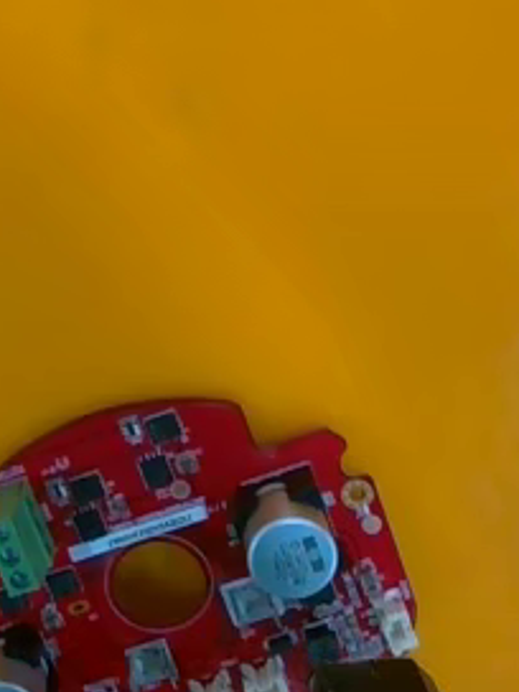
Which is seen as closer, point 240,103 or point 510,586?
point 240,103

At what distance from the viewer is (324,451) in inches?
7.72

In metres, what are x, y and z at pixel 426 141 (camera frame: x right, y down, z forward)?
(0.029, -0.036, 0.177)

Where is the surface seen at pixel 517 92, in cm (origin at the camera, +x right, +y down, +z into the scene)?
(4.4, -4.4, 17.6)

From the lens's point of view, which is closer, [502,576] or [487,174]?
[487,174]

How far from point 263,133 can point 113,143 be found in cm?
2.6

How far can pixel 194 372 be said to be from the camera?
7.47 inches

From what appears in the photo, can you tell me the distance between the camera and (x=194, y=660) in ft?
0.68

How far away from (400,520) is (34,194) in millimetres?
100

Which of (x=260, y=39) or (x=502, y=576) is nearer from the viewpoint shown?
(x=260, y=39)

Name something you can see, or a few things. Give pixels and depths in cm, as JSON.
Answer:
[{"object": "board", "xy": [166, 604], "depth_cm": 20.4}]

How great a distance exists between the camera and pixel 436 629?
22.8 centimetres

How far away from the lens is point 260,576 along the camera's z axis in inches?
7.23

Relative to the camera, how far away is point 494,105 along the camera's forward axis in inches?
6.93

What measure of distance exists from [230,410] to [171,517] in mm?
24

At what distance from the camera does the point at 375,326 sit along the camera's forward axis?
0.19m

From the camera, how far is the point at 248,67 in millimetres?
165

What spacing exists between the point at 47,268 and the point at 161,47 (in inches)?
1.74
